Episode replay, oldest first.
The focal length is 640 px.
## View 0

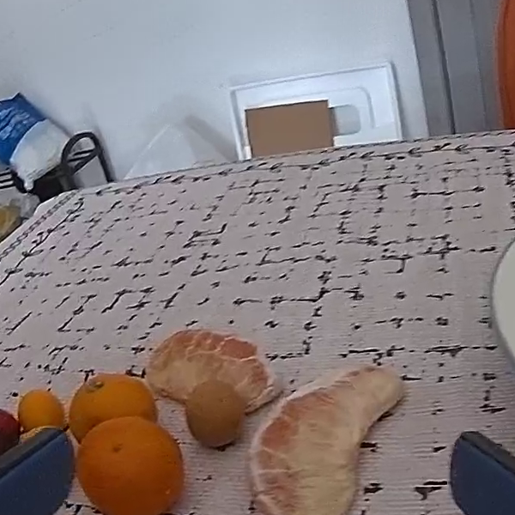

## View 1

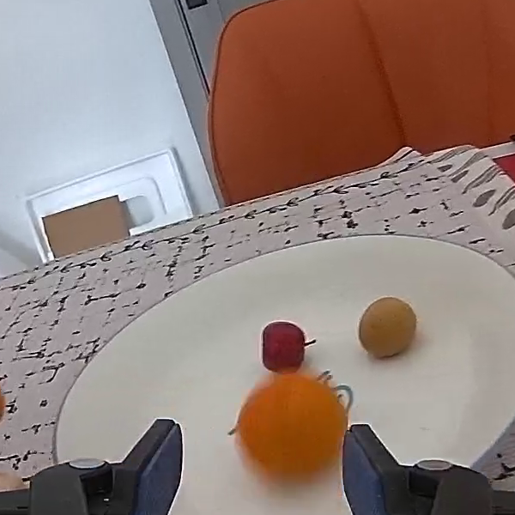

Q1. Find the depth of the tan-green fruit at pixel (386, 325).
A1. Approximately 27.8 cm

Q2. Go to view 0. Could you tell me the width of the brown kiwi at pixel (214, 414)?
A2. Approximately 2.6 cm

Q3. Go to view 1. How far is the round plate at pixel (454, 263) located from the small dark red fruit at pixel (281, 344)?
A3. Approximately 8.8 cm

